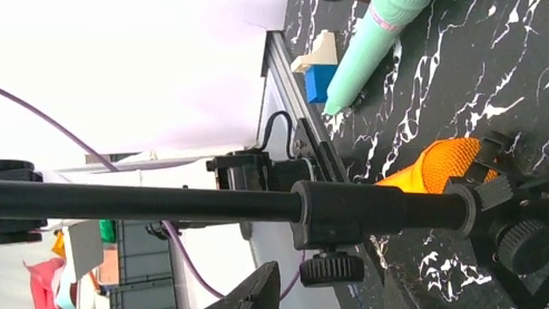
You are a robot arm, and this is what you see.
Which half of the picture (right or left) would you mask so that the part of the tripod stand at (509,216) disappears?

right

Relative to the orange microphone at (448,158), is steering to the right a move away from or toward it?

toward

